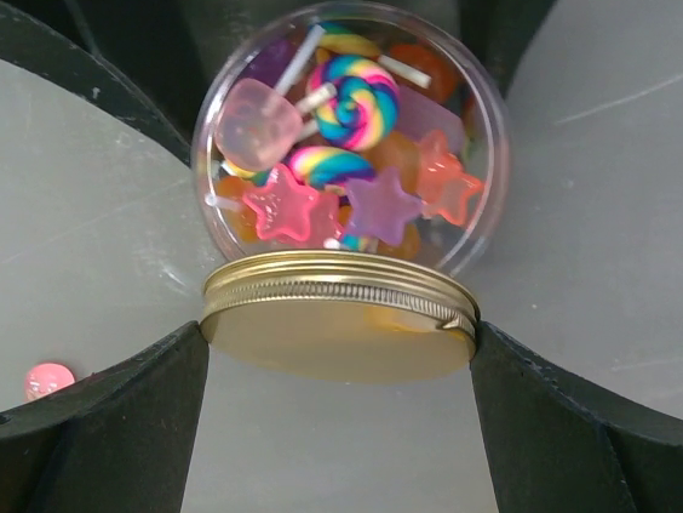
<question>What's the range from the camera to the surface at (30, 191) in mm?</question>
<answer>182 mm</answer>
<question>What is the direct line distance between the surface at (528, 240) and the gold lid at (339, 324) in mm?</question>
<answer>111 mm</answer>
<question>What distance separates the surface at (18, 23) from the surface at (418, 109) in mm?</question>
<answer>97 mm</answer>
